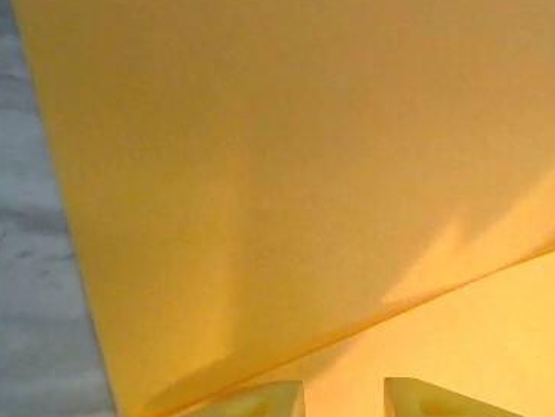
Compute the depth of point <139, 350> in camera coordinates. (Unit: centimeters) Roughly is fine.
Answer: About 9cm from the camera.
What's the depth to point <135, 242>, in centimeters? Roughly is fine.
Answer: The camera is 8cm from point <135, 242>.
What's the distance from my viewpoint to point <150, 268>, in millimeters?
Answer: Somewhere near 85mm.
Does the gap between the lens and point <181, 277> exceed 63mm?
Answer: Yes
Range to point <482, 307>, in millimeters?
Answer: Roughly 123mm.
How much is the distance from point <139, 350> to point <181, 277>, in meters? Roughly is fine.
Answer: Straight line: 0.01m.
